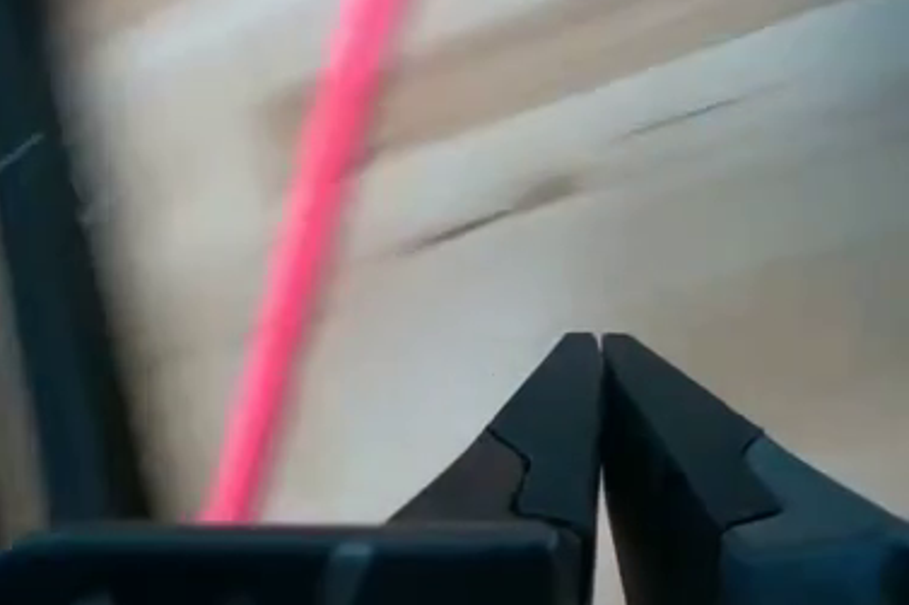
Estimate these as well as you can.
the pink pencil ahead of fingertips along the gripper's pointing direction: 7.1 cm
